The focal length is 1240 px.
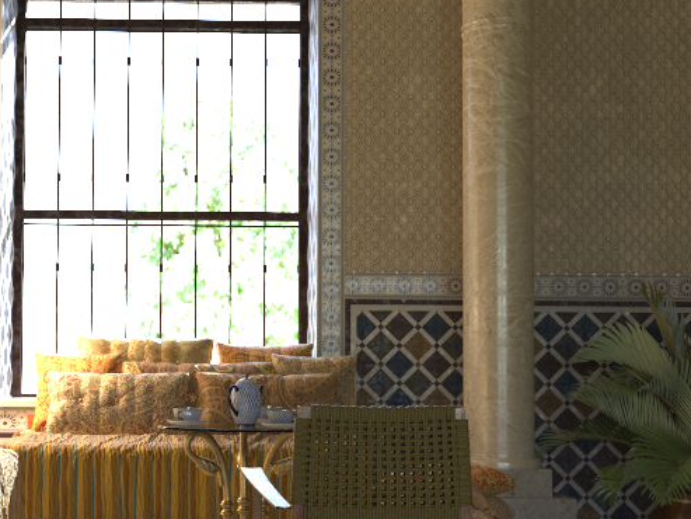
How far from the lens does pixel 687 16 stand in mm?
11568

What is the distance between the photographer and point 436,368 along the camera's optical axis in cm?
1102

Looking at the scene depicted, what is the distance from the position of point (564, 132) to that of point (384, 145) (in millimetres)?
1603

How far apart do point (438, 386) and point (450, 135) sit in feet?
7.31

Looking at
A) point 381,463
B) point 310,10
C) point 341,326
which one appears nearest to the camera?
point 381,463

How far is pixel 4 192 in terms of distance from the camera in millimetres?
11031

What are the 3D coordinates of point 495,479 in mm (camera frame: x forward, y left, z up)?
(8866, -1052, -1552)

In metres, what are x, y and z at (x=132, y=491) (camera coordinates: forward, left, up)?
(9.30, 1.62, -1.77)

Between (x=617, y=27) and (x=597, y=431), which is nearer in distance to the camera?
(x=597, y=431)

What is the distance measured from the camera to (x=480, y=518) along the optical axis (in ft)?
27.7

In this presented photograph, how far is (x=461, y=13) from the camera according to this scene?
11323 millimetres

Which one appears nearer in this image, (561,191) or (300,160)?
(561,191)

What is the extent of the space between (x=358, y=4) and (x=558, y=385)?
3.81 meters

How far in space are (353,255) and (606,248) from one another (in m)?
2.24

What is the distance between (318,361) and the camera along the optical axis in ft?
34.4

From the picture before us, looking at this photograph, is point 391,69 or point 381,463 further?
point 391,69

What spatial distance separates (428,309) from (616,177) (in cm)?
205

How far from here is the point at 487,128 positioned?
10344 mm

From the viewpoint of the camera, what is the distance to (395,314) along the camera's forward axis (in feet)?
36.2

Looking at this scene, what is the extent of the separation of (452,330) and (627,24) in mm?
3167

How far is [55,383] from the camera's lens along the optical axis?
391 inches

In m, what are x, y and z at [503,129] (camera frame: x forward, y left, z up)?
(10.31, -1.27, 1.05)

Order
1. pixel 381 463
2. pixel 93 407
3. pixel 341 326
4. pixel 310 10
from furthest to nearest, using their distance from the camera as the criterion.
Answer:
pixel 310 10 → pixel 341 326 → pixel 93 407 → pixel 381 463
